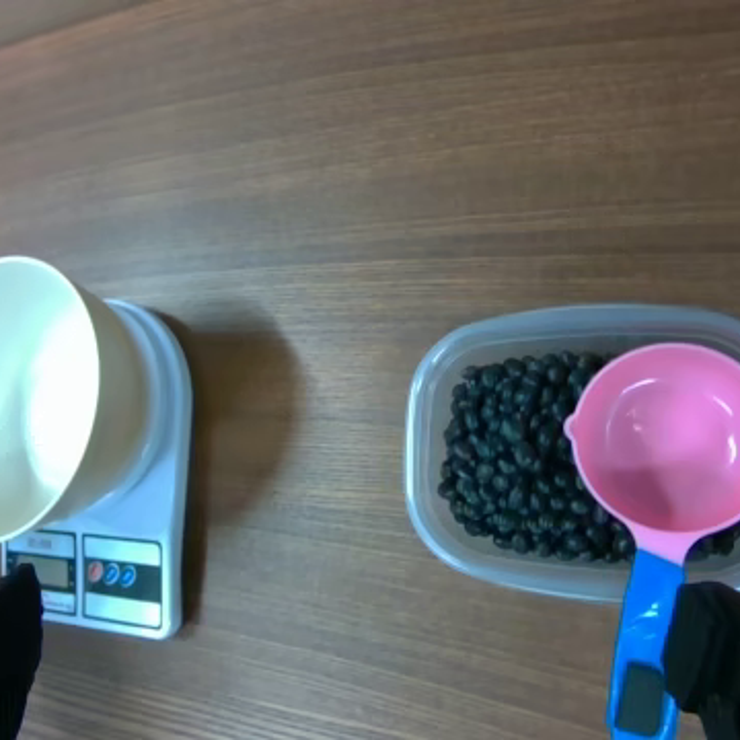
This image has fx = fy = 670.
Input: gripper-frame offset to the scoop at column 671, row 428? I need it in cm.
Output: right 12.7; down 6.7; forward 17.2
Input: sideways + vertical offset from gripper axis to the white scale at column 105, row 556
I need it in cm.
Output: left 17.2; down 22.0
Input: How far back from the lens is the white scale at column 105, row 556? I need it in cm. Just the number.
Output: 43.4
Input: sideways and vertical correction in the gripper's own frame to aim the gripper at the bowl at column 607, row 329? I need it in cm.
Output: right 10.3; down 3.3
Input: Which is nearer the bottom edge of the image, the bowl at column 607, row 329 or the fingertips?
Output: The fingertips
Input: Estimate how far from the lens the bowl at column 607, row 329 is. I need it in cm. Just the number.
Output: 28.7
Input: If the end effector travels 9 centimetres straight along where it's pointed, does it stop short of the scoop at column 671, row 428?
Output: Yes
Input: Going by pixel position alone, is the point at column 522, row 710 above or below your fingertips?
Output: Below
